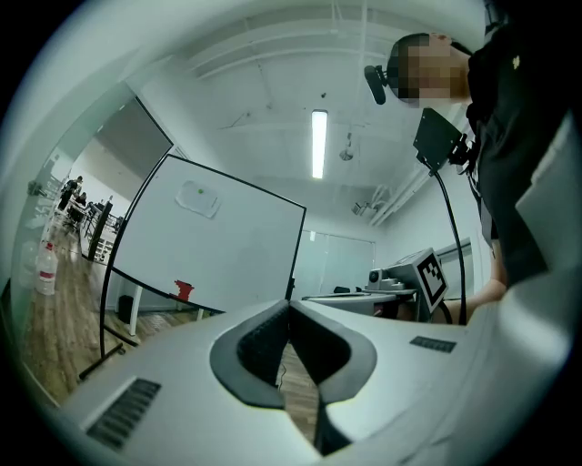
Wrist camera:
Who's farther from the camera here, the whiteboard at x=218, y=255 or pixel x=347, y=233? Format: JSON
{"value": "pixel x=347, y=233"}

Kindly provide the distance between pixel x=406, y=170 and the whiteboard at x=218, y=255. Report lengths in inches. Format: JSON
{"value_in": 119.3}

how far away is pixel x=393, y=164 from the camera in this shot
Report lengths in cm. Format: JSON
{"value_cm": 214.2}

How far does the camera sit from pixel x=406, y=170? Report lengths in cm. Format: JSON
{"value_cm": 190.2}

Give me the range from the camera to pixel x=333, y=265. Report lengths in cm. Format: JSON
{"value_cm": 294.9}

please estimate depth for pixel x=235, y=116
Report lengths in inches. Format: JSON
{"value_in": 80.1}

